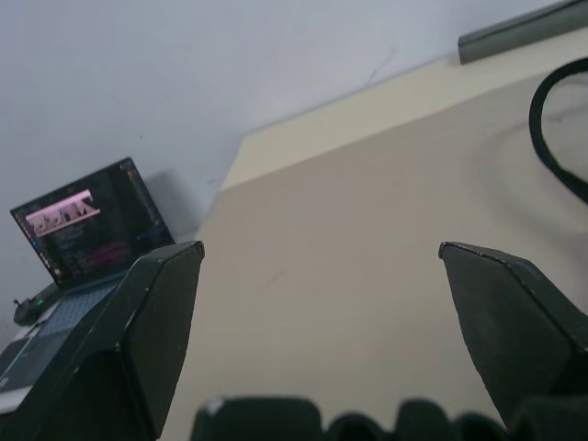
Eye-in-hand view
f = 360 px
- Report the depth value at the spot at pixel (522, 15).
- Approx. 51.1 cm
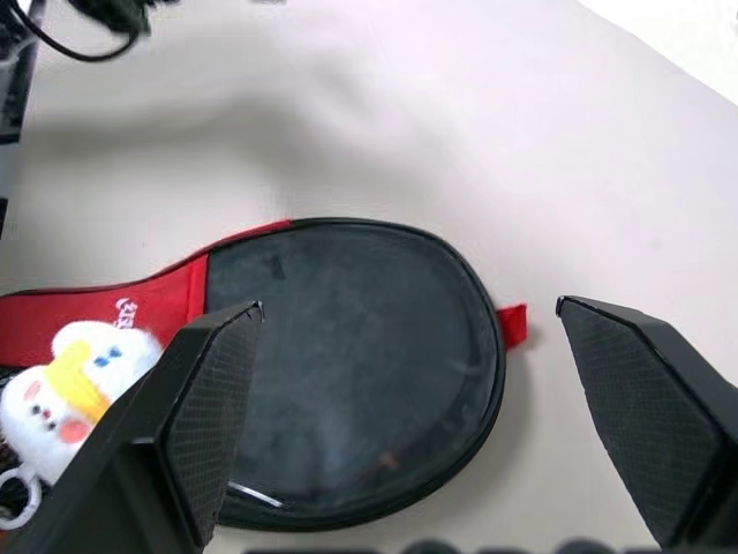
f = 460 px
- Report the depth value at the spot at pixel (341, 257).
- Approx. 26.9 cm
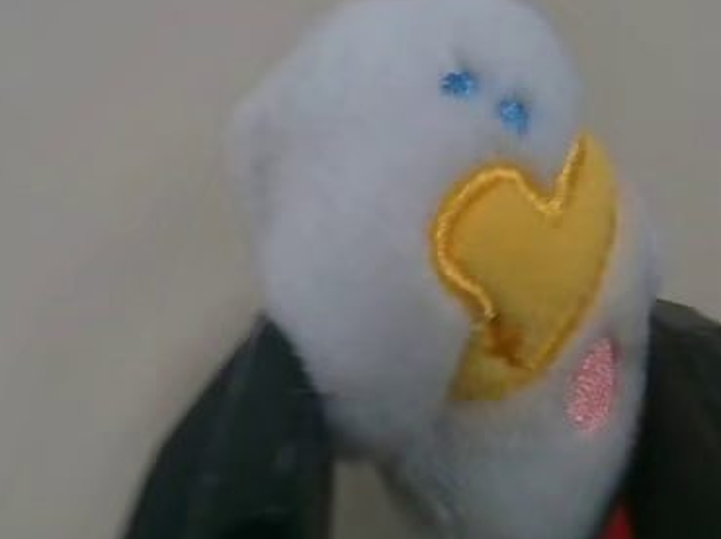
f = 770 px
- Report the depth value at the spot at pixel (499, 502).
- Approx. 7.5 cm
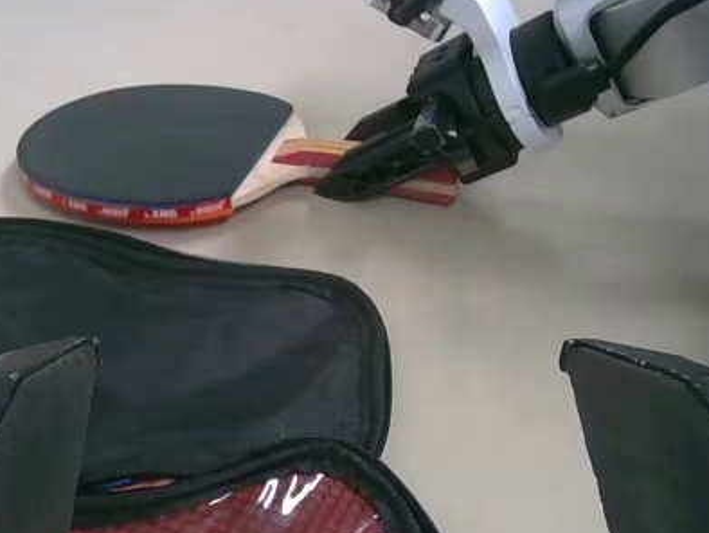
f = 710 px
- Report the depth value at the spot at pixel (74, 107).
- Approx. 43.4 cm
